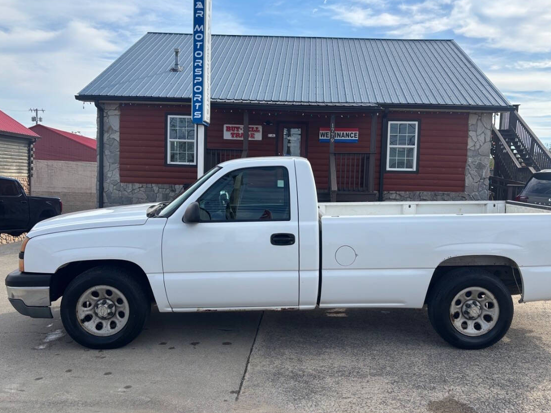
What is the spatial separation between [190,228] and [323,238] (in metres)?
1.25

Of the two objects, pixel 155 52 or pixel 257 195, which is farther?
pixel 155 52

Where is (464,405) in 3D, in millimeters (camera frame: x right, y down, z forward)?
(1410, 1484, 3606)

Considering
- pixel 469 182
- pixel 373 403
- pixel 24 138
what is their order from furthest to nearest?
pixel 24 138 > pixel 469 182 > pixel 373 403

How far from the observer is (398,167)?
14.9m

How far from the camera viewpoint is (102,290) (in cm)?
466

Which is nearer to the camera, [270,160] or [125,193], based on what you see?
[270,160]

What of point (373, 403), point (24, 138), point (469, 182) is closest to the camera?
point (373, 403)

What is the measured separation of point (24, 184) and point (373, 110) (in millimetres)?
21003

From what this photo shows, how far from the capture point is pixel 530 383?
156 inches

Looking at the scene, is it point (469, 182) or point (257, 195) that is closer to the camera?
point (257, 195)

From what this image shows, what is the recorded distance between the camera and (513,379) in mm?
4049

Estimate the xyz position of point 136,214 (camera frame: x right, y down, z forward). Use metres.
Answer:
(-1.40, 0.08, 4.98)

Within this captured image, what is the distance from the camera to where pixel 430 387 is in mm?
3895

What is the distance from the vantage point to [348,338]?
16.6 ft

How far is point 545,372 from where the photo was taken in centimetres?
419

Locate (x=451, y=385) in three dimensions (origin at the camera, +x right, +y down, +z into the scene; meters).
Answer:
(1.43, 1.45, 3.93)

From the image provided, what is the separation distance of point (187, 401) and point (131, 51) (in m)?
15.8

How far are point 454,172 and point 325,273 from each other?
1139cm

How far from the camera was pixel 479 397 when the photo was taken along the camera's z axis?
3.73 m

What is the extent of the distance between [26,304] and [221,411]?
2.32 meters

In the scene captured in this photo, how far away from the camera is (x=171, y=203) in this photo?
4919mm

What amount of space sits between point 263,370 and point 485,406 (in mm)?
1780
